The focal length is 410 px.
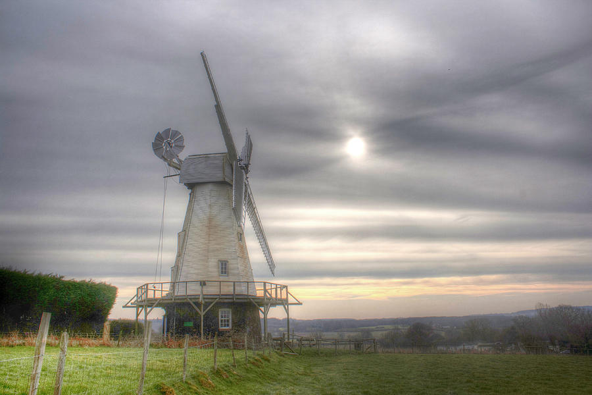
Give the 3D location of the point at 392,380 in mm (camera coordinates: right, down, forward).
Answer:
(4098, 7791, 17266)

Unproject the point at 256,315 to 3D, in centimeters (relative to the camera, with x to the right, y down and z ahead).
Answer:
(-269, 808, 2794)

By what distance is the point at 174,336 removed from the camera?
24.5 metres

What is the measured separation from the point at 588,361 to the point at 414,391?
15.3 m

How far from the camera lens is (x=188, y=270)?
26016 millimetres

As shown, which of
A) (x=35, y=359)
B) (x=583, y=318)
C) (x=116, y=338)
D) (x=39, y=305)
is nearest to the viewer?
(x=35, y=359)

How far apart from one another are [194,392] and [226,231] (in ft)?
55.3

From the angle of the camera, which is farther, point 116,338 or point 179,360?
point 116,338

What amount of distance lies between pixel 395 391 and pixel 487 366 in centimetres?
922

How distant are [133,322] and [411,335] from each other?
199ft

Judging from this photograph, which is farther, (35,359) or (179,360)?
(179,360)

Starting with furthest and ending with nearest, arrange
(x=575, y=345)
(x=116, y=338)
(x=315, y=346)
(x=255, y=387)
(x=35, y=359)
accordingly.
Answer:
(x=315, y=346), (x=575, y=345), (x=116, y=338), (x=255, y=387), (x=35, y=359)

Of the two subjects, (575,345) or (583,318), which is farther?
(583,318)

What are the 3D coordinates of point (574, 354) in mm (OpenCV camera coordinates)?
(19492, 10977, 28406)

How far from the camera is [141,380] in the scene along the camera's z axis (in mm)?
9188

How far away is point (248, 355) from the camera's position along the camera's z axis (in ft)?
63.1

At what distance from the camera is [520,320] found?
65.5m

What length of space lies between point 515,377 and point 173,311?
1900 centimetres

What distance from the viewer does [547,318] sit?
60.0 metres

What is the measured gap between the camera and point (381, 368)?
820 inches

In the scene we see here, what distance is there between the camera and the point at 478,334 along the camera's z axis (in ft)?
244

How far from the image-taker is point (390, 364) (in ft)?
75.7

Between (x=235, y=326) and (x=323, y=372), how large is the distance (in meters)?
7.92
